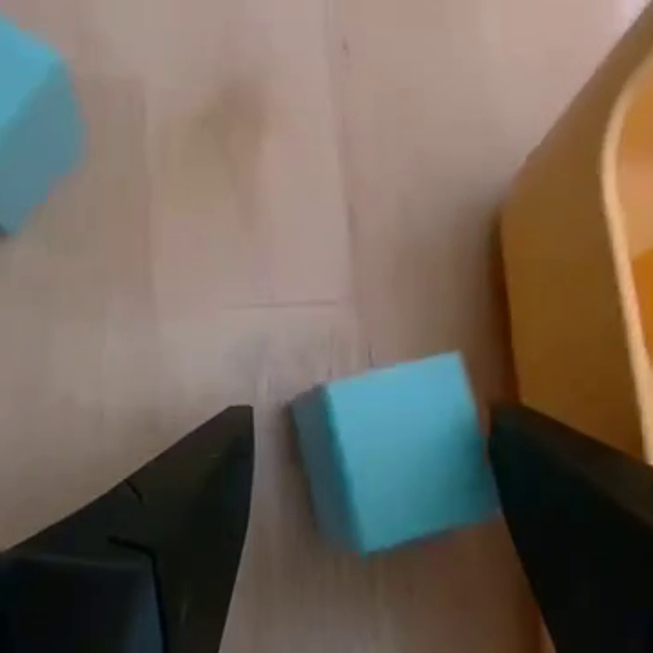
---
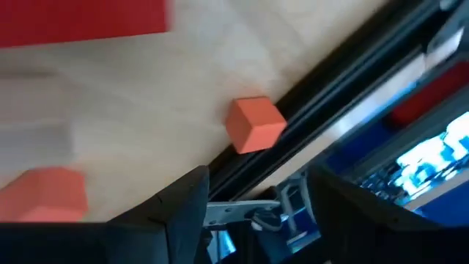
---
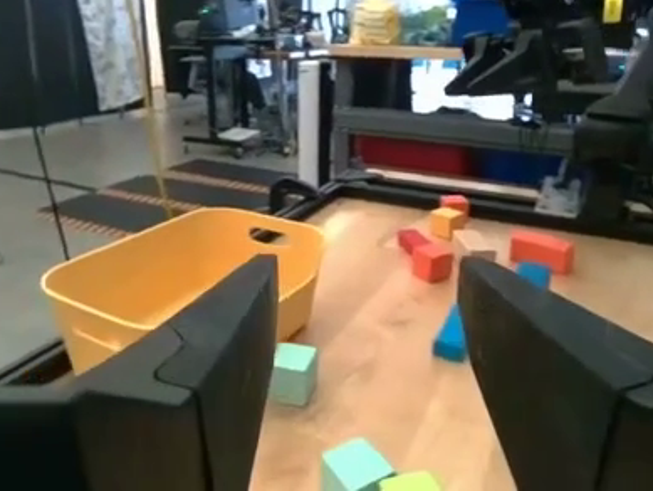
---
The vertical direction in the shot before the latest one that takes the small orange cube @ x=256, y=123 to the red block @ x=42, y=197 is down.
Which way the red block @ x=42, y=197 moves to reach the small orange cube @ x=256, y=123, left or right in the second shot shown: right.
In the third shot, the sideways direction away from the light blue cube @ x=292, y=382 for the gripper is right.
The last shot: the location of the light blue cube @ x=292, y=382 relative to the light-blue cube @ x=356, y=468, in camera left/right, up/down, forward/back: 3.8 centimetres to the left, 1.6 centimetres up and 8.5 centimetres forward
